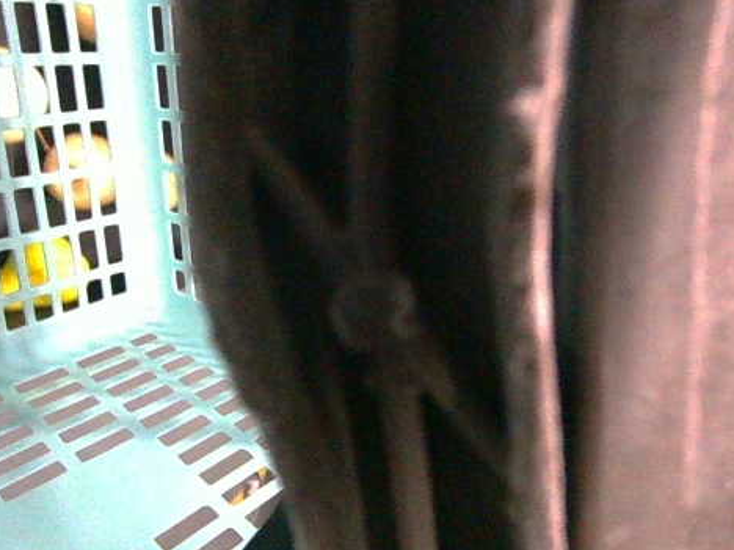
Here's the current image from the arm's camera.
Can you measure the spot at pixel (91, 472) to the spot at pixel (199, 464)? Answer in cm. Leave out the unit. 4
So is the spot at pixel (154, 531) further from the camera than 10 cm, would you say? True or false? true
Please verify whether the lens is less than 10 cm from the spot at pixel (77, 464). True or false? false
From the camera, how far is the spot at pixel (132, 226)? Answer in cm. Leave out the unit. 33
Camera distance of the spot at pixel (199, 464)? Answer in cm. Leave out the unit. 26
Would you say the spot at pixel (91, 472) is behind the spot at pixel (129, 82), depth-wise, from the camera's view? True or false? false
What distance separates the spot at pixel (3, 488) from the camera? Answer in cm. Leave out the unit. 24
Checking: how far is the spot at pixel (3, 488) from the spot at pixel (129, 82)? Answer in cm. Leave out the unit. 19
